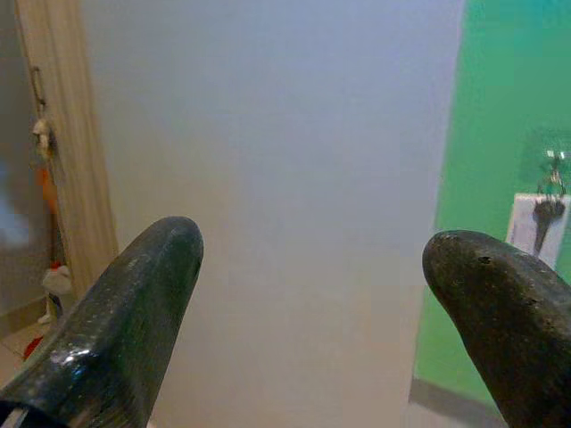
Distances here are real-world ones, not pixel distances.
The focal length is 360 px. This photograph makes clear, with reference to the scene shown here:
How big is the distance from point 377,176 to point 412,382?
28.8cm

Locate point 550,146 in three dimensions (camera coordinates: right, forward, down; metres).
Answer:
(0.252, 0.344, -0.059)

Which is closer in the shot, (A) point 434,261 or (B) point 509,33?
(A) point 434,261

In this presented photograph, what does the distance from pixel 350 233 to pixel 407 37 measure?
9.38 inches

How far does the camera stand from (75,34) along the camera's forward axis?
0.836 metres

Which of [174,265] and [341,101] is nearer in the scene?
[174,265]

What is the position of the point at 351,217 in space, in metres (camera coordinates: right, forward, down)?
(0.085, 0.472, 0.010)

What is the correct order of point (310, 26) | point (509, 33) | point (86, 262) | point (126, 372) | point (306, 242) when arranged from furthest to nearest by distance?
point (86, 262), point (306, 242), point (310, 26), point (509, 33), point (126, 372)

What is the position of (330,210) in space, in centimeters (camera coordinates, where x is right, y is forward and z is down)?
(6.0, 48.4, 0.2)

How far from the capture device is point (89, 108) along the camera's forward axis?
2.901ft

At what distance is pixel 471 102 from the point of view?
0.368 metres

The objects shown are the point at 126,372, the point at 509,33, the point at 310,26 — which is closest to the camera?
the point at 126,372

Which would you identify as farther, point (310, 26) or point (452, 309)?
point (310, 26)

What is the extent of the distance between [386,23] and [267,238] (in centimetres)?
32.3

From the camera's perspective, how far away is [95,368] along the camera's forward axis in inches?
2.14

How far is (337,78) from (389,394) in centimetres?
43.8

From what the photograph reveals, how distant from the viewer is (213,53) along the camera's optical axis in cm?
50.4

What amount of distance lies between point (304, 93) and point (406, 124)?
0.132m

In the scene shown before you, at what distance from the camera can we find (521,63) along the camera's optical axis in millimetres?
339

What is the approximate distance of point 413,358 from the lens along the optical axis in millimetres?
479

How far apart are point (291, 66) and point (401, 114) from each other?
152mm

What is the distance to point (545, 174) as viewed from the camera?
0.351m

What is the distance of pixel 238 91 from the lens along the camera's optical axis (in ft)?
1.649
